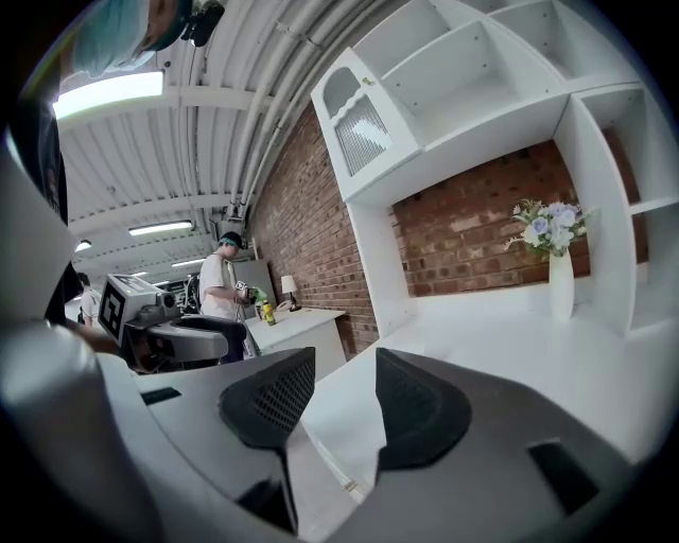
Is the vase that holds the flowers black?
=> No, the vase is white.
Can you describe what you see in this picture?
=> Past my two dark gripper fingers there is a white desk with shelves above it and a vase of flowers on it, while a person in a white top stands by another white counter near a brick wall.
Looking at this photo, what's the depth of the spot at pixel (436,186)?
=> 575 millimeters.
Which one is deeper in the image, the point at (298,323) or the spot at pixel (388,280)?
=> The point at (298,323).
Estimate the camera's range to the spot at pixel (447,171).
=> 431 millimeters.
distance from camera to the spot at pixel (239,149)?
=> 1314 millimeters.
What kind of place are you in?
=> I'm in a large indoor room with brick-patterned walls, white furniture and a white ceiling with exposed pipes and strip lights.
